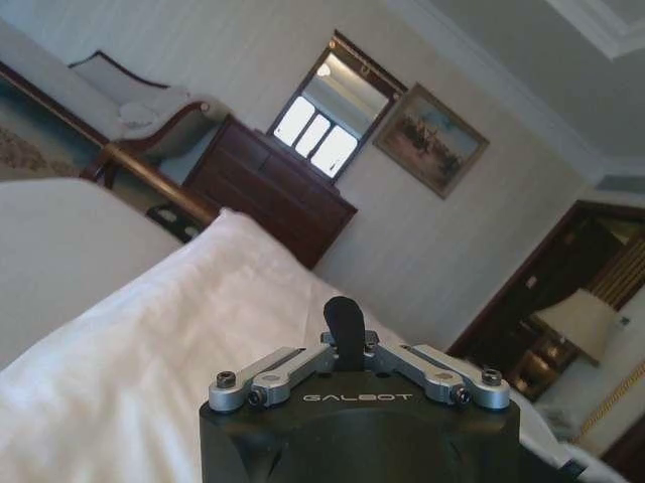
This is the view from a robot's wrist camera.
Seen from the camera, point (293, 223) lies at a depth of 299 centimetres.
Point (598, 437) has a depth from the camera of 207 centimetres.
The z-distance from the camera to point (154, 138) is 256 centimetres.
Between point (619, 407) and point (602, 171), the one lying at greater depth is point (602, 171).
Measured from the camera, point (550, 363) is 235 centimetres away.
